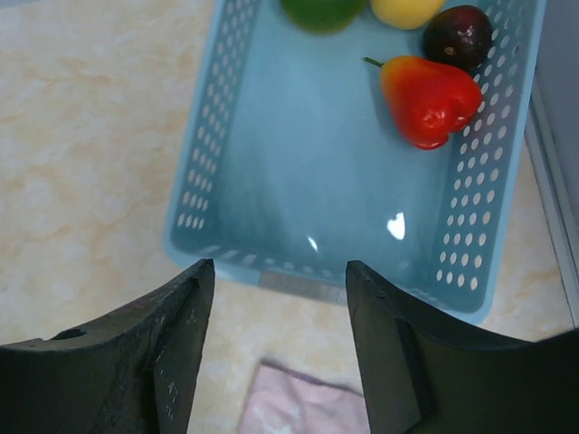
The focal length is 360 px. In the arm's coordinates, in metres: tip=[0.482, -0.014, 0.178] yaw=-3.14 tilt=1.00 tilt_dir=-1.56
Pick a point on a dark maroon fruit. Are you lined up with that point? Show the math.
Dark maroon fruit: at (457, 38)
Spot straight below the gripper: (283, 266)
Offset right in the picture ≈ 0.129 m
Offset up in the picture ≈ 0.172 m
Picture right, in the arm's axes = (cos(yaw), sin(yaw)) = (cos(-3.14), sin(-3.14)) = (-1.000, -0.002)
Picture up, in the arm's axes = (-sin(yaw), cos(yaw)) = (0.002, -1.000)
Move = offset right · picture right + offset up · picture up = 0.129 · (-1.000, -0.002) + 0.172 · (0.002, -1.000) = (-0.129, -0.172) m
New position = tip + move = (0.482, -0.014) + (-0.129, -0.172) = (0.353, -0.186) m
Length of the move = √((-0.129)² + (-0.172)²) = 0.215 m
Lined up (within 0.02 m)? 0.215 ≥ 0.02, so no
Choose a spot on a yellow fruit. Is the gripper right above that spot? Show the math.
Yellow fruit: at (403, 20)
Spot straight below the gripper: (283, 266)
Offset right in the picture ≈ 0.092 m
Offset up in the picture ≈ 0.194 m
Picture right, in the arm's axes = (cos(yaw), sin(yaw)) = (cos(-3.14), sin(-3.14)) = (-1.000, -0.002)
Picture up, in the arm's axes = (-sin(yaw), cos(yaw)) = (0.002, -1.000)
Move = offset right · picture right + offset up · picture up = 0.092 · (-1.000, -0.002) + 0.194 · (0.002, -1.000) = (-0.092, -0.194) m
New position = tip + move = (0.482, -0.014) + (-0.092, -0.194) = (0.390, -0.208) m
Length of the move = √((-0.092)² + (-0.194)²) = 0.215 m
Lined up (within 0.02 m)? 0.215 ≥ 0.02, so no
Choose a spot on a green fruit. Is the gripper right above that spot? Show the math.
Green fruit: at (314, 15)
Spot straight below the gripper: (283, 266)
Offset right in the picture ≈ 0.022 m
Offset up in the picture ≈ 0.194 m
Picture right, in the arm's axes = (cos(yaw), sin(yaw)) = (cos(-3.14), sin(-3.14)) = (-1.000, -0.002)
Picture up, in the arm's axes = (-sin(yaw), cos(yaw)) = (0.002, -1.000)
Move = offset right · picture right + offset up · picture up = 0.022 · (-1.000, -0.002) + 0.194 · (0.002, -1.000) = (-0.022, -0.194) m
New position = tip + move = (0.482, -0.014) + (-0.022, -0.194) = (0.460, -0.208) m
Length of the move = √((-0.022)² + (-0.194)²) = 0.195 m
Lined up (within 0.02 m)? 0.195 ≥ 0.02, so no
